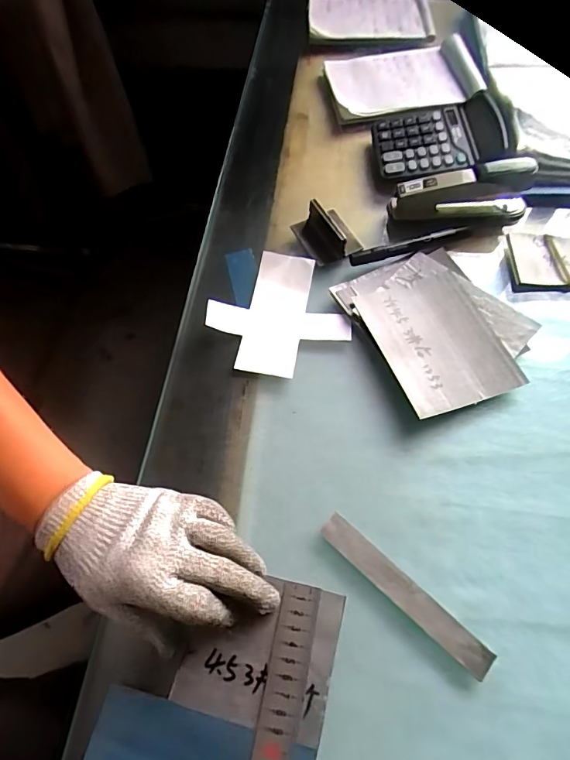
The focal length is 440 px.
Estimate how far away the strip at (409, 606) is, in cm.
32.8
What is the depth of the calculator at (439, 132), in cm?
53.4
